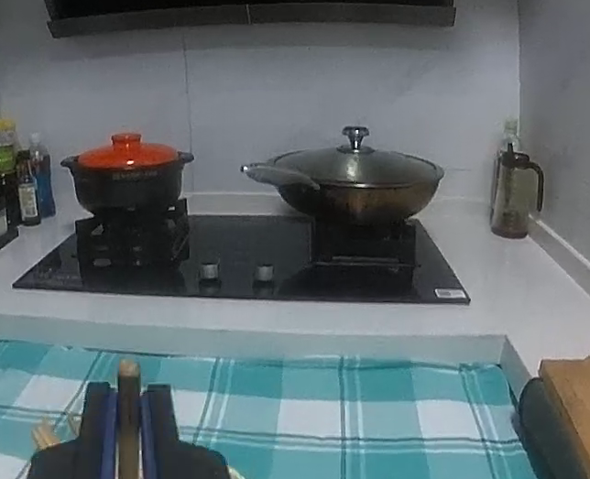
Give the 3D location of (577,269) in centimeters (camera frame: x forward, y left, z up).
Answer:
(93.2, -52.3, -5.0)

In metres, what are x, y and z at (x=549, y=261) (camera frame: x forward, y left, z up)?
(1.028, -0.508, -0.039)

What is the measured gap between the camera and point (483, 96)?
122.0 centimetres

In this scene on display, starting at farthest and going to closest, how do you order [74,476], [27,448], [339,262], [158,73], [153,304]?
[158,73] → [339,262] → [153,304] → [27,448] → [74,476]

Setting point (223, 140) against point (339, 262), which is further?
point (223, 140)

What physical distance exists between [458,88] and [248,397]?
2.843 feet

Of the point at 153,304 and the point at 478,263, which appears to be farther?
the point at 478,263

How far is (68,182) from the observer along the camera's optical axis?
1289 millimetres

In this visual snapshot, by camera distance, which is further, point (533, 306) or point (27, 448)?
point (533, 306)

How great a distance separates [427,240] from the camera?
109.5cm

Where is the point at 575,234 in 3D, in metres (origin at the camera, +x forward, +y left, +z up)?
(0.968, -0.539, 0.012)

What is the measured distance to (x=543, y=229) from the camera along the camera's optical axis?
1091mm

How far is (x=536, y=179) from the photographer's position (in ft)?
3.612

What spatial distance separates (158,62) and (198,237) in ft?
1.399

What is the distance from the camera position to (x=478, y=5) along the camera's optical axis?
45.63 inches

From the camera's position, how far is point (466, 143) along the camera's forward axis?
1.255 m

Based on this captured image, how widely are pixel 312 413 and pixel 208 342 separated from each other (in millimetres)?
186

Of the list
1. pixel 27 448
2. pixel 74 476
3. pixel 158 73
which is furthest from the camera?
pixel 158 73

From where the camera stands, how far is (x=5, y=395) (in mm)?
646

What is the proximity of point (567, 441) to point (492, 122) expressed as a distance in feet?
2.866

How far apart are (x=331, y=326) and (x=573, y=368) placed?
0.339 m

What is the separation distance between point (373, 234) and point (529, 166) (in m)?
0.405

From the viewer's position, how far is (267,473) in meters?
0.561
